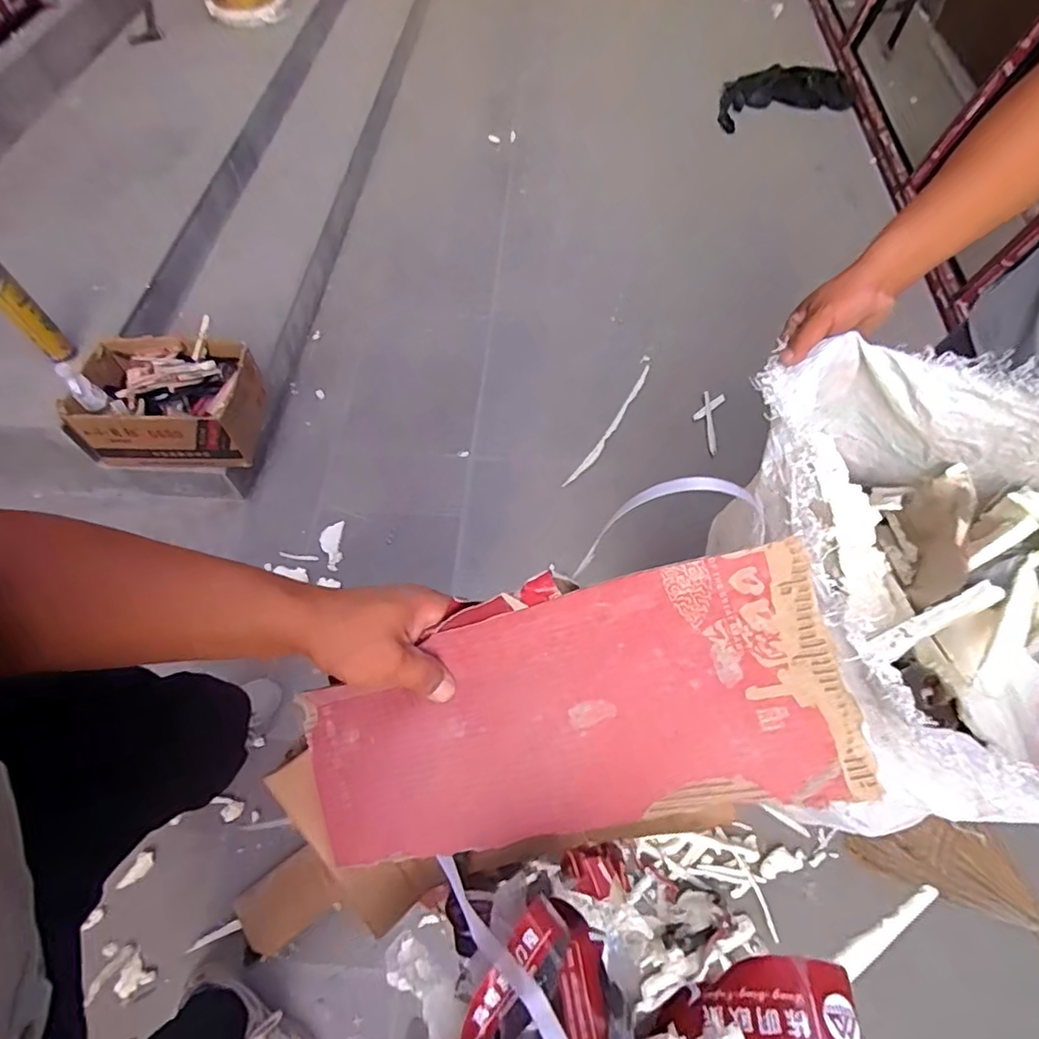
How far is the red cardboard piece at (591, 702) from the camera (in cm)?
42.3
